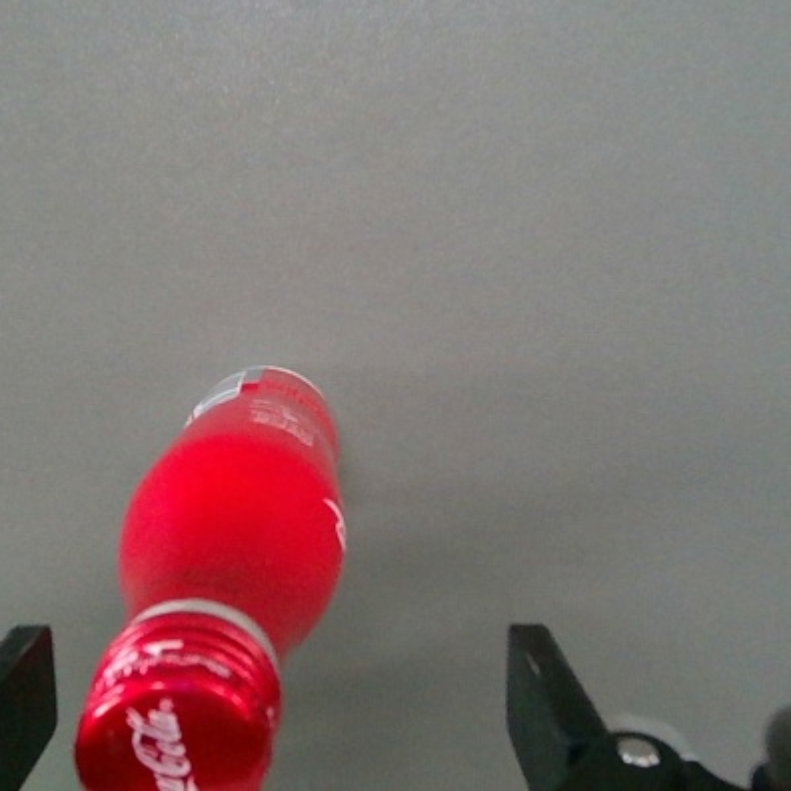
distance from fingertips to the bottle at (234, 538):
3.1 cm
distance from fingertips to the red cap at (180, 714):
6.2 cm
